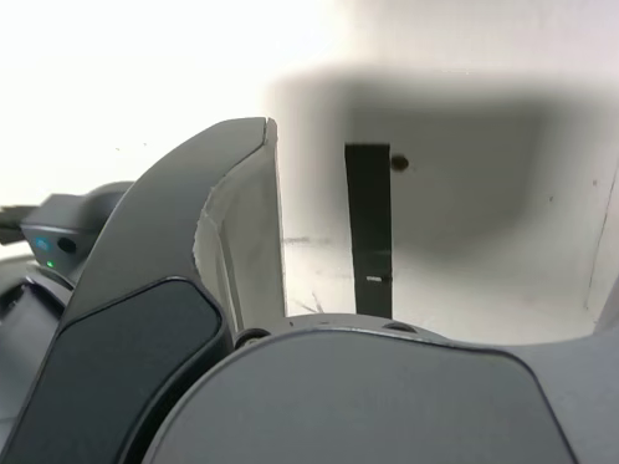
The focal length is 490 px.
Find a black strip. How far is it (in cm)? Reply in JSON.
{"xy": [367, 162], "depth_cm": 22.3}
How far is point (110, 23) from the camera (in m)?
0.215
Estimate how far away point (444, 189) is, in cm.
22.1
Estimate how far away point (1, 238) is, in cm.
28.0
